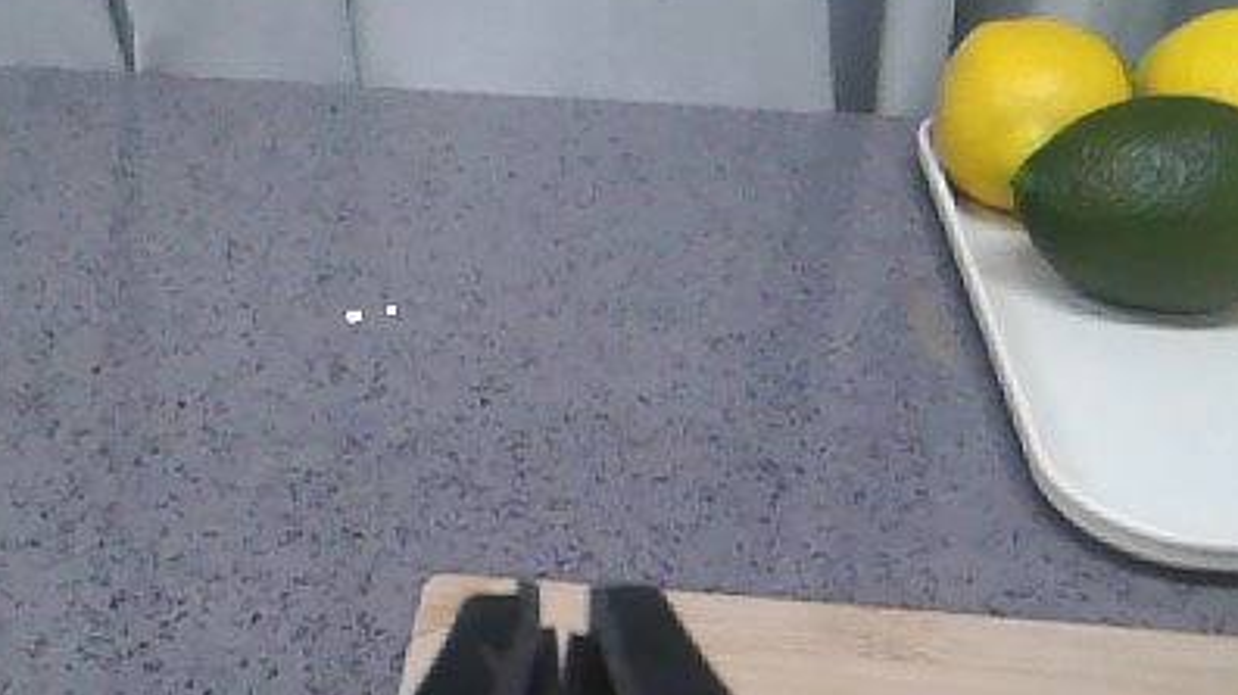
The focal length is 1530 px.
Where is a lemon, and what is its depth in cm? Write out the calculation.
Location: (1018, 79)
Edges: (946, 167), (1085, 28)
Size in pixels = √((1085 − 946)² + (167 − 28)²) = 197 px
Real size ≈ 6.3 cm
Distance = focal length × real size / size in pixels = 1530 × 6.3 / 197 = 48.9 cm
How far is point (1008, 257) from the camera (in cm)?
49.7
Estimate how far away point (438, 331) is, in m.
0.446
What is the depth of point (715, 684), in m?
0.103
